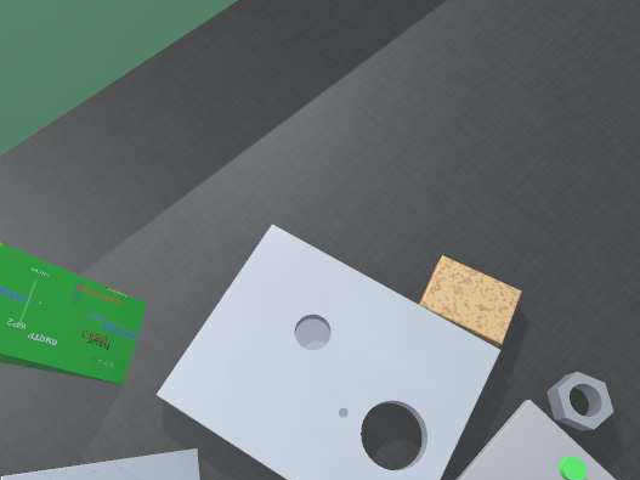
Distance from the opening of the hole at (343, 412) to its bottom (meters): 0.003
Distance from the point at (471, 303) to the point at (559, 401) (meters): 0.084
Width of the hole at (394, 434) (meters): 0.042
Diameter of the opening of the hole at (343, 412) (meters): 0.006
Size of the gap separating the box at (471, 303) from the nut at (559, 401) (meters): 0.043
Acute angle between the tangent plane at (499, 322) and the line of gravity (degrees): 90
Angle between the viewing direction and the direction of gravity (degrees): 23
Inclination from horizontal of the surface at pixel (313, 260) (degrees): 0
